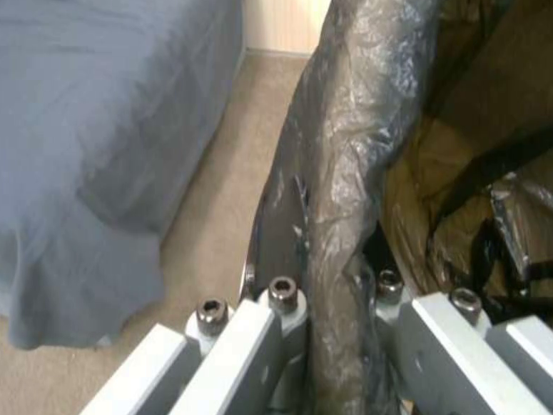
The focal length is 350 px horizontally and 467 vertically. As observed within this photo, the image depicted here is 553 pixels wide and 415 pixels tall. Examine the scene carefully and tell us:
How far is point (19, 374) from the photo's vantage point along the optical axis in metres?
0.544

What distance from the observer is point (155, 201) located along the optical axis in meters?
0.518

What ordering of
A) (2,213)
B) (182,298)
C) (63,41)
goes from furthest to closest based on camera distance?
(182,298), (63,41), (2,213)

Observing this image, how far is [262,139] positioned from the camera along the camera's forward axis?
33.24 inches

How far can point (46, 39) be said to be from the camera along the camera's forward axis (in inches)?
20.68

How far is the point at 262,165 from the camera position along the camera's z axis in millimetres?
798

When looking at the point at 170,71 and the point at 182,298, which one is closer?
the point at 170,71

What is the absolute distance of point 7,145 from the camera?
38.9cm

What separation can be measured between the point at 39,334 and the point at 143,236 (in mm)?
146

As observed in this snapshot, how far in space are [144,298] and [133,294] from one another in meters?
0.017

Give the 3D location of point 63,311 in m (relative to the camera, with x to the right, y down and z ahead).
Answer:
(-0.247, 0.090, 0.399)

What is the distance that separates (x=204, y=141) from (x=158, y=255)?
233 mm

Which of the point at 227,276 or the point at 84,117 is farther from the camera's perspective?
the point at 227,276

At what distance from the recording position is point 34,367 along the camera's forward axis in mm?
550

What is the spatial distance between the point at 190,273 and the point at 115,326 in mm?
189

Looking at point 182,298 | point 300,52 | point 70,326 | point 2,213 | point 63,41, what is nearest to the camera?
point 2,213

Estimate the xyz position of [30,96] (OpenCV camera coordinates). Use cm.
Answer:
(-31.6, -10.7, 44.0)

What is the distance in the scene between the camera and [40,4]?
596 millimetres

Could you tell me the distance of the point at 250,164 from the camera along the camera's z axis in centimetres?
79.7

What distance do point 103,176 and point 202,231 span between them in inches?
11.79

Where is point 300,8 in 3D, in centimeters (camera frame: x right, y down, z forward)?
(6.5, -40.9, 96.8)

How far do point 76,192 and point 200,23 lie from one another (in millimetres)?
346

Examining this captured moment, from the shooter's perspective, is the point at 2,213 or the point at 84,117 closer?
the point at 2,213
